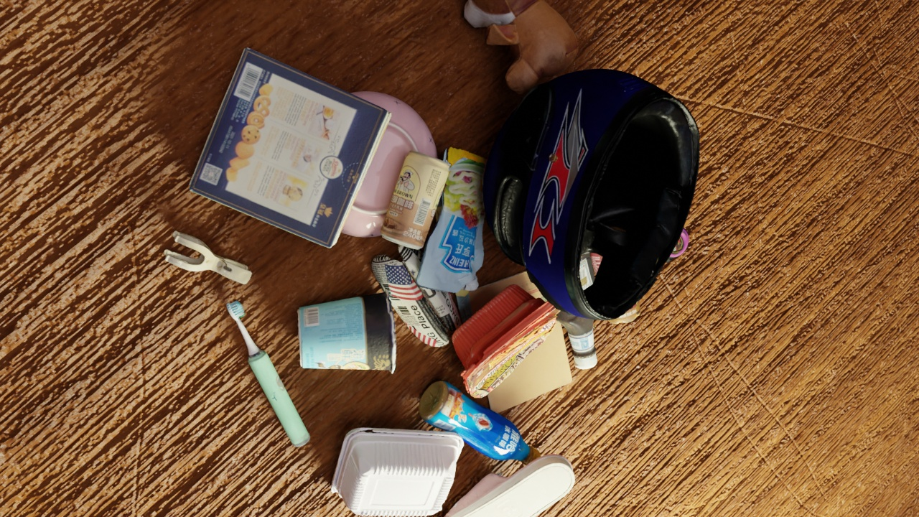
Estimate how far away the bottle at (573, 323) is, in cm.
102.0
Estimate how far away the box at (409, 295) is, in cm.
91.2
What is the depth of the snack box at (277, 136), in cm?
78.8
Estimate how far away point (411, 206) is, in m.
0.807
